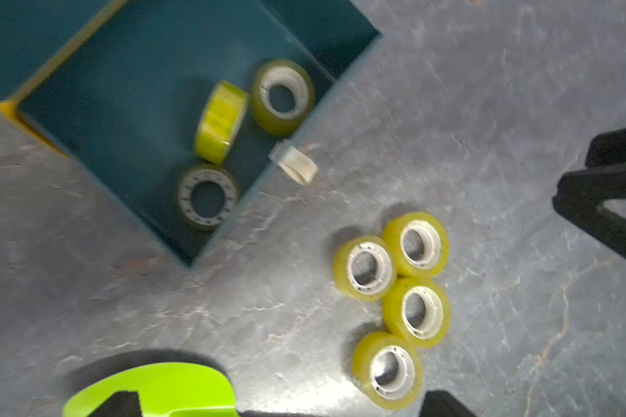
I'm curious how wide the yellow-green tape roll at 227,104 is.
Answer:
23 millimetres
